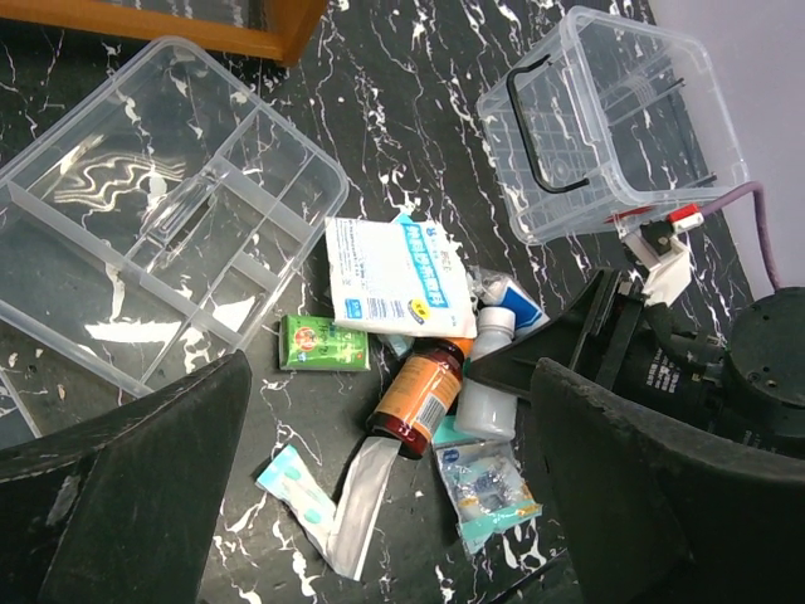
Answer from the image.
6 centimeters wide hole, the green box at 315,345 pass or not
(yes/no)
Yes
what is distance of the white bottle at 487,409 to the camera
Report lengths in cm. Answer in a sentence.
The distance between the lens and the white bottle at 487,409 is 35.4 centimeters.
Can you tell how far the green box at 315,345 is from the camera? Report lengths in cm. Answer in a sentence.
The estimated depth of the green box at 315,345 from the camera is 32.4 centimeters.
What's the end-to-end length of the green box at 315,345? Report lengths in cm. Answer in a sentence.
From one end to the other, the green box at 315,345 is roughly 5.9 centimeters.
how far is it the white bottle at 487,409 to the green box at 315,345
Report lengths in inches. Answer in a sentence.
The Euclidean distance from the white bottle at 487,409 to the green box at 315,345 measures 5.2 inches.
